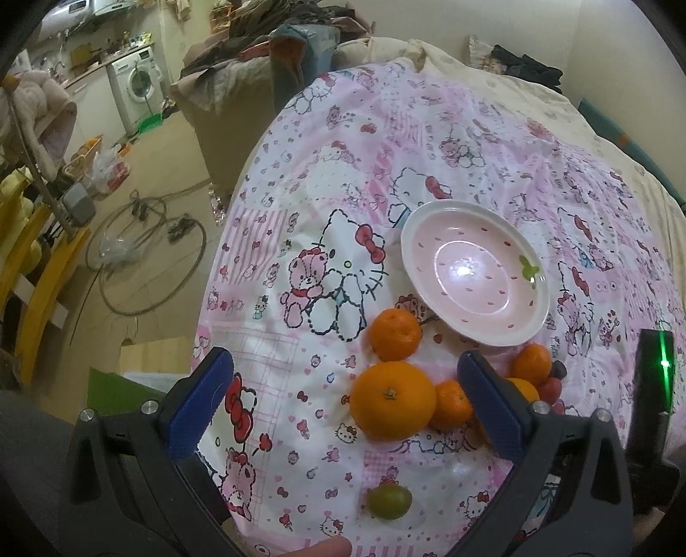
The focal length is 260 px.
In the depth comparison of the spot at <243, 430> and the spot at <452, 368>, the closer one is the spot at <243, 430>.
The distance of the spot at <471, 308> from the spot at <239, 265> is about 0.263m.
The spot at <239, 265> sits 0.287m from the camera.
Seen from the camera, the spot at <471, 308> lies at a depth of 0.260m.
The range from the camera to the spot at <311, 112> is 0.367m.
